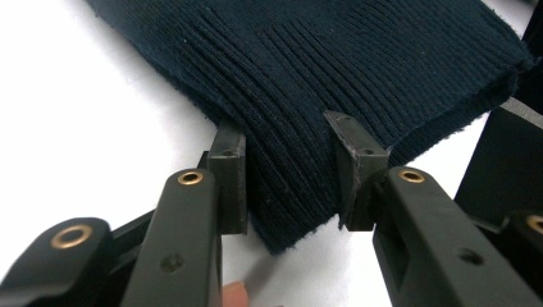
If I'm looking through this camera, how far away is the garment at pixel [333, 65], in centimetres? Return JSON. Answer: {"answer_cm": 11.0}
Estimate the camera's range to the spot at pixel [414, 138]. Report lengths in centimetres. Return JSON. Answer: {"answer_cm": 12.2}
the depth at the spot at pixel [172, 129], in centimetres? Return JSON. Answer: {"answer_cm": 11.8}
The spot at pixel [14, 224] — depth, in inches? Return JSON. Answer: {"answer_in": 3.5}
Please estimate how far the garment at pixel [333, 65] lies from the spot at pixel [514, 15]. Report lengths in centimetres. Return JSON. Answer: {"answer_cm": 22.3}
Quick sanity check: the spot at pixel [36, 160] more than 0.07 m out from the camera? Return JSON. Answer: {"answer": true}
